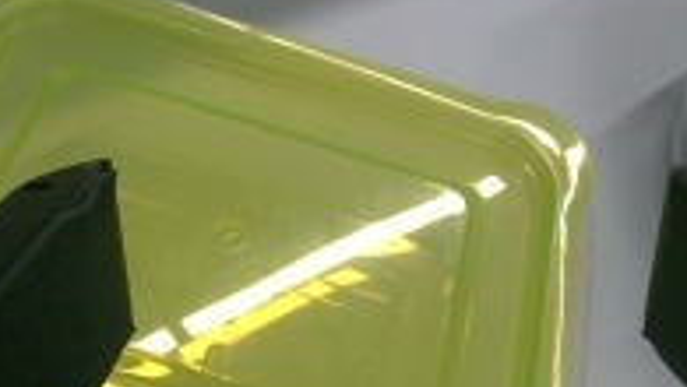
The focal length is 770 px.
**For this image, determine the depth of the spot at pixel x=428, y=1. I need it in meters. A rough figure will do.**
0.28 meters

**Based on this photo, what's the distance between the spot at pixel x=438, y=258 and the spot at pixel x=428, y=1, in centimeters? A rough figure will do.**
10 centimeters

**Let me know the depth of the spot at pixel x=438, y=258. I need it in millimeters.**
220 millimeters

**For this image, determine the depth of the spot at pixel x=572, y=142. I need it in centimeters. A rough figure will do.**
19 centimeters

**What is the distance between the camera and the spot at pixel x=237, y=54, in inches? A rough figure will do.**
7 inches

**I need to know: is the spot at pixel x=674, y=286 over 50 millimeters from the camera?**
yep

